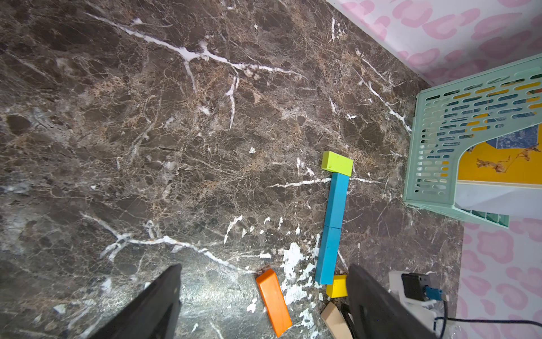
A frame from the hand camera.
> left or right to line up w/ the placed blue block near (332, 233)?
right
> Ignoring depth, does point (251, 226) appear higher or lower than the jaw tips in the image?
Higher.
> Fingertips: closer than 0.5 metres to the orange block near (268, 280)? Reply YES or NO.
YES.
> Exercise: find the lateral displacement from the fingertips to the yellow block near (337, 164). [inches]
5.1 to the right
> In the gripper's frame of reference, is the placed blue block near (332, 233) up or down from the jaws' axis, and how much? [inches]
6.1 down
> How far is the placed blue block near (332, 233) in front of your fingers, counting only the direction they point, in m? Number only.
0.185
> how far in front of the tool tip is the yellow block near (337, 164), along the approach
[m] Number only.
0.242
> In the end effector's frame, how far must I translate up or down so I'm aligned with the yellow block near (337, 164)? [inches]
2.2 down
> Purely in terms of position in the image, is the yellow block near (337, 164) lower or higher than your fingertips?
Higher.
